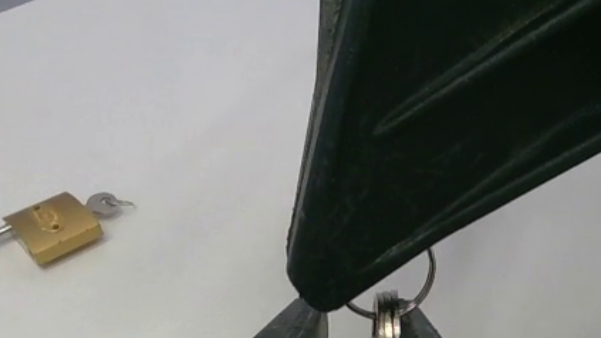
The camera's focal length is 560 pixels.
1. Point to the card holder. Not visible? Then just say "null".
null
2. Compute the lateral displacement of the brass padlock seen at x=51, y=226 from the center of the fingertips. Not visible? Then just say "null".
18.7 cm left
